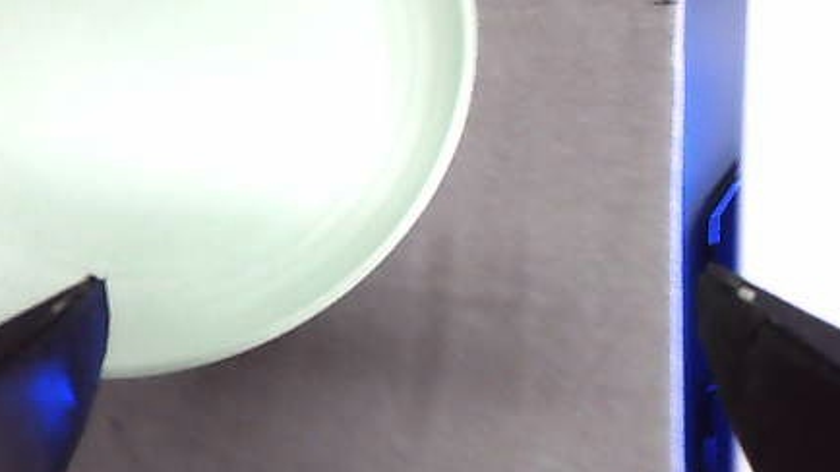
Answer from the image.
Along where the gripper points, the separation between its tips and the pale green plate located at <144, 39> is 154 mm.
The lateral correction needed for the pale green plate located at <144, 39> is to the left.
